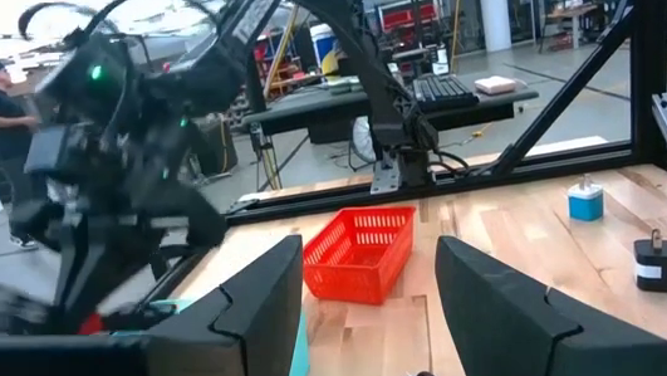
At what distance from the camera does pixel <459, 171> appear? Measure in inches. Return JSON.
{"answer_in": 29.1}
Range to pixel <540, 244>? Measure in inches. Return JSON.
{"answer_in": 20.0}
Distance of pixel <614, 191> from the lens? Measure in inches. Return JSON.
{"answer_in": 23.4}
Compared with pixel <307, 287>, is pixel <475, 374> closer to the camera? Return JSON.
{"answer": true}
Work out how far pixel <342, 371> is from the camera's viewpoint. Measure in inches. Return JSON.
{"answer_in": 15.0}
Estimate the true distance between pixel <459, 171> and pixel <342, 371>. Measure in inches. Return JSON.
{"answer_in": 18.4}
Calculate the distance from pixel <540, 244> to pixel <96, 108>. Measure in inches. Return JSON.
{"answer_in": 20.1}
